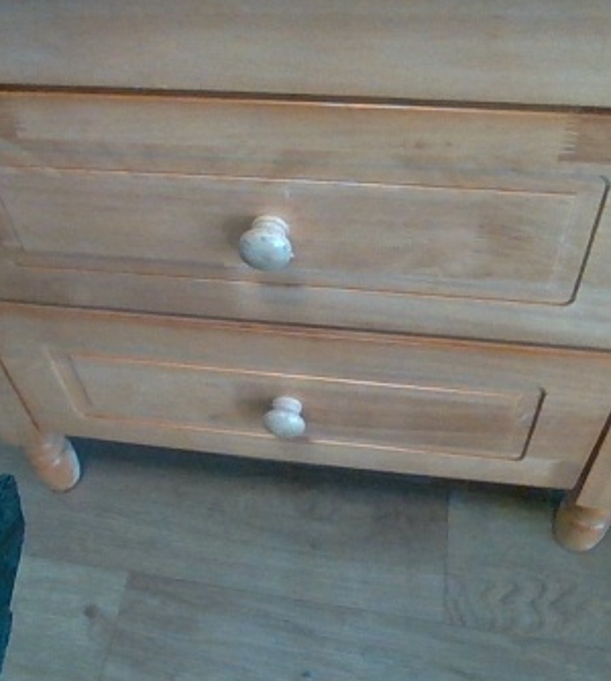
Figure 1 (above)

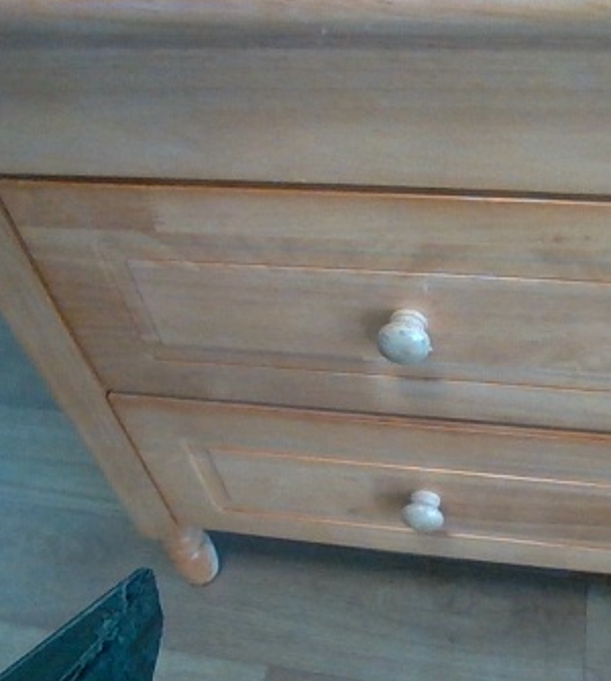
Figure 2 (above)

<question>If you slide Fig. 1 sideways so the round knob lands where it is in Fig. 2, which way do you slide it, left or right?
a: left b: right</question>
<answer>b</answer>
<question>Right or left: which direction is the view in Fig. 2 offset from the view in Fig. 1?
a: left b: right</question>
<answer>a</answer>
